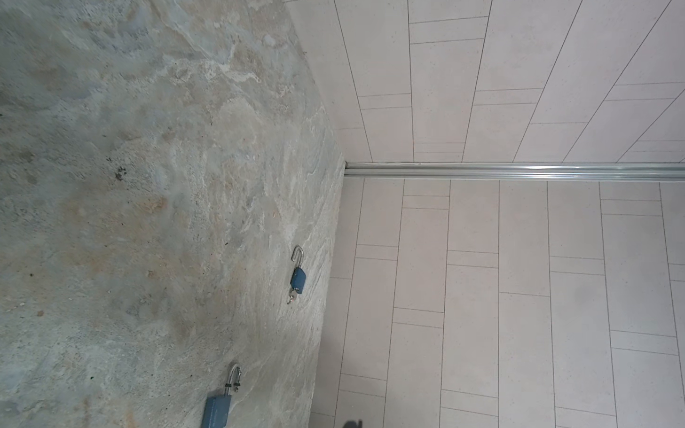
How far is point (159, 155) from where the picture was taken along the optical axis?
31.0 centimetres

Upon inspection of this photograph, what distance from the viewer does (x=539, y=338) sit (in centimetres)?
70.8

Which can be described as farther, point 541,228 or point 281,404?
point 541,228

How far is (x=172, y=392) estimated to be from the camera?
314 mm

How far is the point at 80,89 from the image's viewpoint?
246 millimetres

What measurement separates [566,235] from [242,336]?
802 millimetres

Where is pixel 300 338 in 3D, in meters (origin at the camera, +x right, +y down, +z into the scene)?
(-0.087, 0.246, 0.636)

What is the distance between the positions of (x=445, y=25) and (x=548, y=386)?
0.740m

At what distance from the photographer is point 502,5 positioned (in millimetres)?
538

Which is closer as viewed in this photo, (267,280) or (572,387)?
(267,280)

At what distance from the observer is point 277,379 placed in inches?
21.18

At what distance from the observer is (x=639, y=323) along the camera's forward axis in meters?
0.671

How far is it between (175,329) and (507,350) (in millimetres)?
723

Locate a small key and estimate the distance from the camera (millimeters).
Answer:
(291, 298), 586 millimeters

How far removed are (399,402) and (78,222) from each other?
0.729 metres

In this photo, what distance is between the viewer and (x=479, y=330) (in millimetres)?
745

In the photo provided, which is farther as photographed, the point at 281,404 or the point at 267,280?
the point at 281,404

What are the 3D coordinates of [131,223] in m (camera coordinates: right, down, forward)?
(-0.180, 0.009, 0.279)
